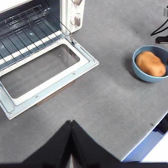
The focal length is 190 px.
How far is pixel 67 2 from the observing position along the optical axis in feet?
1.679

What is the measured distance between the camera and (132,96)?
55.6cm

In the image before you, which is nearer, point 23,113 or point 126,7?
point 23,113

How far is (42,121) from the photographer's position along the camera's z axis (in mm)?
487

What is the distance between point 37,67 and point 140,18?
0.437m

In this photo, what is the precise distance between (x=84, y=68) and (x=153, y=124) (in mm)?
239

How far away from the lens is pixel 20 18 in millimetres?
611

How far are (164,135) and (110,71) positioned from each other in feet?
0.768

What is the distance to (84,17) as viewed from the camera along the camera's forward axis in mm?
713

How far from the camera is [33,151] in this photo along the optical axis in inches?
17.56

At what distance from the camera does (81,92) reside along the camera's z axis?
546 millimetres

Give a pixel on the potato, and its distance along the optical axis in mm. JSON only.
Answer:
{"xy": [150, 63], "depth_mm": 560}

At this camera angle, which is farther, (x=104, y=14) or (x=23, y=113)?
(x=104, y=14)

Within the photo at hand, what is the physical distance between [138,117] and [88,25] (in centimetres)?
37.3

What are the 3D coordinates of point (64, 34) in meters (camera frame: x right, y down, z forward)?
(-0.061, -0.159, 0.604)

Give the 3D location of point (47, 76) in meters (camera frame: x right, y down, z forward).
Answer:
(-0.110, -0.023, 0.562)

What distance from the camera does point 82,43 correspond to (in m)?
0.645

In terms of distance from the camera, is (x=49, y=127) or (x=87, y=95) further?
(x=87, y=95)
